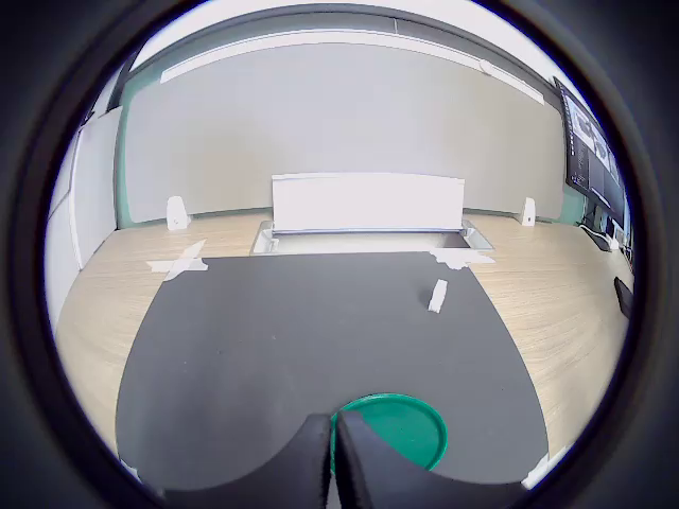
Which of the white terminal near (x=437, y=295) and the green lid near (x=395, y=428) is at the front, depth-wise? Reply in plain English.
In the comparison between the white terminal near (x=437, y=295) and the green lid near (x=395, y=428), the closer to the camera is the green lid.

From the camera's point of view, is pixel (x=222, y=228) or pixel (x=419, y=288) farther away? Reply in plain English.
Between pixel (x=222, y=228) and pixel (x=419, y=288), the one that lies farther from the camera is pixel (x=222, y=228).

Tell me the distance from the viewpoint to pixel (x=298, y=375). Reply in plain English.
The camera is separated from pixel (x=298, y=375) by 219 mm.

